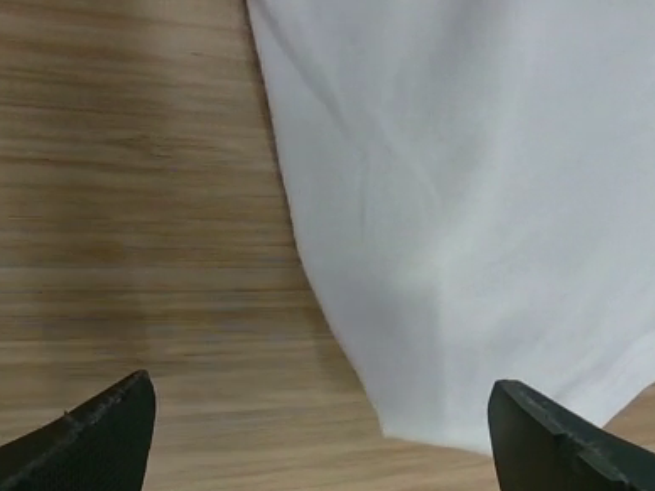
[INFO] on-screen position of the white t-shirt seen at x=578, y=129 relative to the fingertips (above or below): above
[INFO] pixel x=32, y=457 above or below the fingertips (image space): below
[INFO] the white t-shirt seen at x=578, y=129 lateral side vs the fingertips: right
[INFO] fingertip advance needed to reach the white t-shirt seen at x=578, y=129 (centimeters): 6.3
